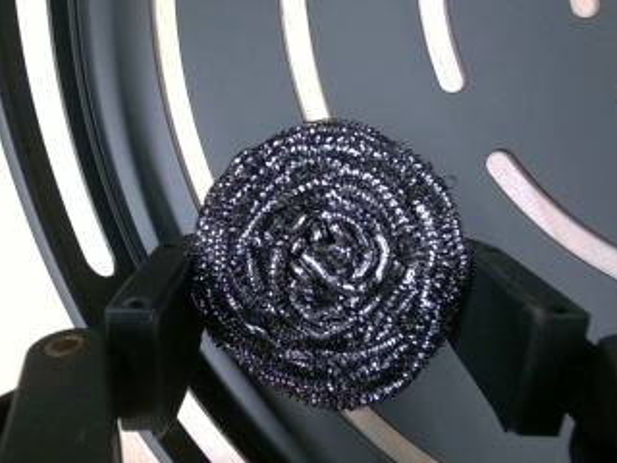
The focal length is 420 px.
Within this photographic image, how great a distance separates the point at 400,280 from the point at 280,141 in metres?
0.032

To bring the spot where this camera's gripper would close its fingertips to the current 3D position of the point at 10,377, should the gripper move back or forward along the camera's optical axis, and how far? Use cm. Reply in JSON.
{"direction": "forward", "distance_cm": 2.4}

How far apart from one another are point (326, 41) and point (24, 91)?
3.83 inches

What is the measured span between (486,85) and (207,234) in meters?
0.093

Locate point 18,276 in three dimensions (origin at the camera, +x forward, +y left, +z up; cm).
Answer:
(13.5, 9.8, -1.5)

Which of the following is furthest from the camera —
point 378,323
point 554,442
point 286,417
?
point 286,417

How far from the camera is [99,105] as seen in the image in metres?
0.127

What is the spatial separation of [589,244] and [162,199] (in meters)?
0.125

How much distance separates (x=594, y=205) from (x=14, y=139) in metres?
0.174

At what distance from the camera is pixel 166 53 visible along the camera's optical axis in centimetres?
12.7

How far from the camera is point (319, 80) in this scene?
12.5cm

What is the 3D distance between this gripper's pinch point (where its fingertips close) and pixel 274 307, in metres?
0.042

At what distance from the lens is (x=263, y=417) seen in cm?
12.9

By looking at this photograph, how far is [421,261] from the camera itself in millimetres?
72

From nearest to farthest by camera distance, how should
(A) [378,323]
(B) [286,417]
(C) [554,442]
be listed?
1. (A) [378,323]
2. (C) [554,442]
3. (B) [286,417]

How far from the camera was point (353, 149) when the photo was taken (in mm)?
74

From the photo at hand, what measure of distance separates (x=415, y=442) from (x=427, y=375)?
21mm

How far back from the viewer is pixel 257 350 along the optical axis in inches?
2.88

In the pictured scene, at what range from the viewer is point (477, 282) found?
0.079 meters

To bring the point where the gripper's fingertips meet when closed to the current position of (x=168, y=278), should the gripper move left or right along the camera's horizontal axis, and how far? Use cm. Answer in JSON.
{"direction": "left", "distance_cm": 2.6}

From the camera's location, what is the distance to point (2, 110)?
125 millimetres

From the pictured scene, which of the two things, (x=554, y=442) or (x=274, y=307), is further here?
(x=554, y=442)

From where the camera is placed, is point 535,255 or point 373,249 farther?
point 535,255

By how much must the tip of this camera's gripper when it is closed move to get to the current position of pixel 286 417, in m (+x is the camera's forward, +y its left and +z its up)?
(0.016, 0.009, -0.049)

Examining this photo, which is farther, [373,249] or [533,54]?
[533,54]

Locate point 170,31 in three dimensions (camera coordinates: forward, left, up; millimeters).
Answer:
(126, 43, 62)

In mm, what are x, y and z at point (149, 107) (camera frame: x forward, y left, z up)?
(127, 50, 39)
